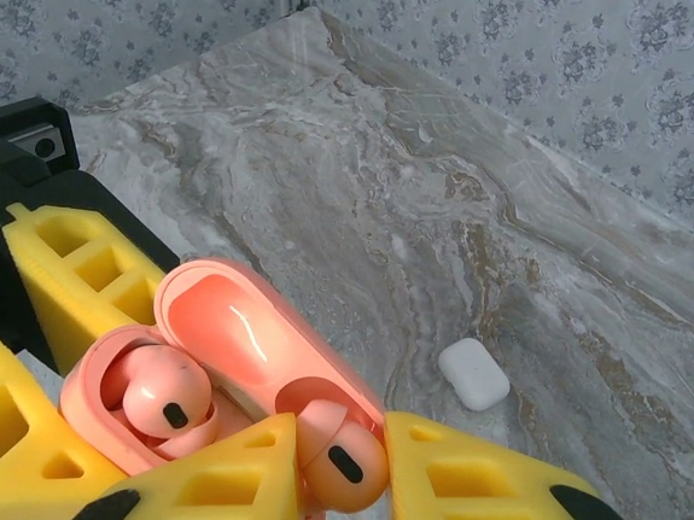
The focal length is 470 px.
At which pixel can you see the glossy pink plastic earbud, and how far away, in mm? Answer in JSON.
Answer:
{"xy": [336, 457], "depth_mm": 81}

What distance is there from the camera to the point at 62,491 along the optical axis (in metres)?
0.074

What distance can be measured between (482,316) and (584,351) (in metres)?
0.096

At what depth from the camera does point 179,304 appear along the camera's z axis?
0.298 ft

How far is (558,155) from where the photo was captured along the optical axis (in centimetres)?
58.2

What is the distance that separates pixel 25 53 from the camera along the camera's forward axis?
57.9 centimetres

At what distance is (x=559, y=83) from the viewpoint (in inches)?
21.90

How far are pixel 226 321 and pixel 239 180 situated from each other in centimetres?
47.0

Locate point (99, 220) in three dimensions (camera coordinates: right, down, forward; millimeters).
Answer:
(-60, -10, 112)

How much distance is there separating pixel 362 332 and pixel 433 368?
71mm

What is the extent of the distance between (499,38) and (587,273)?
1.019ft

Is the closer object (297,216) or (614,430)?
(614,430)

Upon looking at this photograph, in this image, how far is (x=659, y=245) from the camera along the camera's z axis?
0.506 meters

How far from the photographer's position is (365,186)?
0.540m

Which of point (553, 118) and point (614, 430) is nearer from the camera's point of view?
point (614, 430)

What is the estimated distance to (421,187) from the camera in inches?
21.34

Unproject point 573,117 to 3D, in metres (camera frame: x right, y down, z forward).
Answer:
(0.272, -0.171, 0.566)

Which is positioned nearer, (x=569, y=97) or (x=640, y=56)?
(x=640, y=56)
